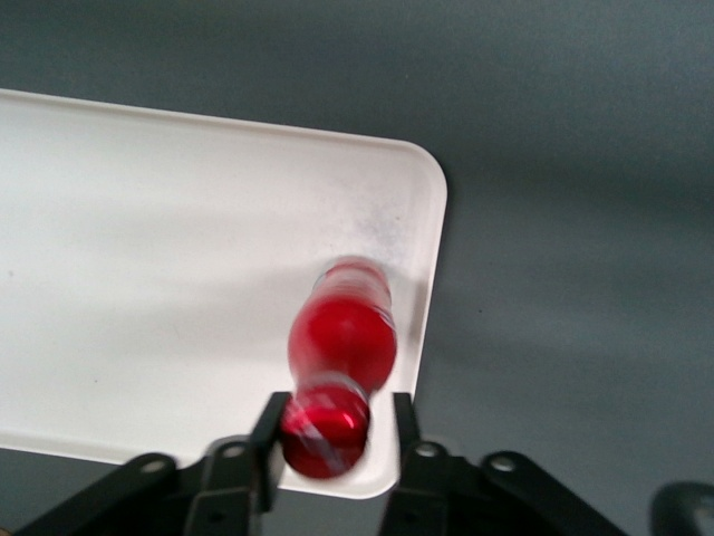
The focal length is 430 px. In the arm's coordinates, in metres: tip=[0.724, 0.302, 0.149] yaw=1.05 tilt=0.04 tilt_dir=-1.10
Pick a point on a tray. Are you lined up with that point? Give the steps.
Tray: pixel (170, 239)
Going straight down, the gripper lands at: (335, 416)
Offset right in the picture ≈ -0.132 m
Offset up in the picture ≈ 0.051 m
Picture right, in the arm's axes = (cos(yaw), sin(yaw)) = (cos(1.05), sin(1.05)) = (0.498, 0.867)
Picture up, in the arm's axes = (-sin(yaw), cos(yaw)) = (-0.867, 0.498)
Move = offset right × picture right + offset up × picture up = -0.132 × (0.498, 0.867) + 0.051 × (-0.867, 0.498) = (-0.110, -0.089) m
Goal = tip + move = (0.724, 0.302) + (-0.110, -0.089) = (0.614, 0.213) m
Length of the move = √((-0.110)² + (-0.089)²) = 0.141 m
Lined up (within 0.02 m)? 0.141 ≥ 0.02, so no
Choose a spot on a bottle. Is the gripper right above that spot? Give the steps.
Bottle: pixel (343, 335)
Going straight down, the gripper lands at: (335, 416)
Offset right in the picture ≈ 0.001 m
Offset up in the picture ≈ 0.022 m
Picture right, in the arm's axes = (cos(yaw), sin(yaw)) = (cos(1.05), sin(1.05)) = (0.498, 0.867)
Picture up, in the arm's axes = (-sin(yaw), cos(yaw)) = (-0.867, 0.498)
Move = offset right × picture right + offset up × picture up = 0.001 × (0.498, 0.867) + 0.022 × (-0.867, 0.498) = (-0.019, 0.012) m
Goal = tip + move = (0.724, 0.302) + (-0.019, 0.012) = (0.705, 0.314) m
Length of the move = √((-0.019)² + 0.012²) = 0.022 m
Lined up (within 0.02 m)? 0.022 ≥ 0.02, so no
